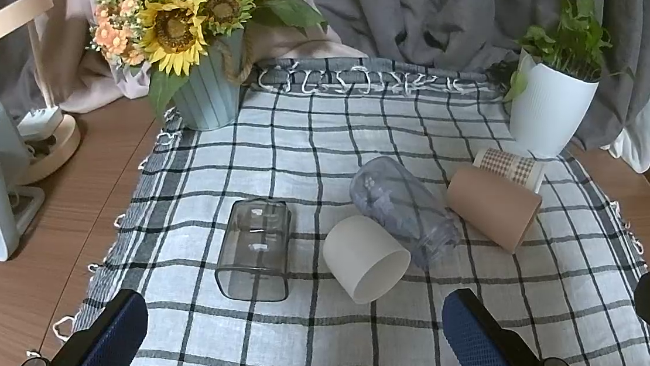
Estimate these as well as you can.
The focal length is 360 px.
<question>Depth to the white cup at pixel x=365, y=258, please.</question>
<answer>The white cup at pixel x=365, y=258 sits about 12.0 inches away.</answer>
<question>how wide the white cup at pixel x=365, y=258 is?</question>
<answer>Around 2.5 inches across.</answer>
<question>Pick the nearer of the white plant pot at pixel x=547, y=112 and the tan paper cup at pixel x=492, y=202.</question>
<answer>The tan paper cup, it seems.</answer>
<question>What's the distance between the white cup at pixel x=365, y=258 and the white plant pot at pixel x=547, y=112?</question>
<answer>Somewhere around 15.5 inches.</answer>
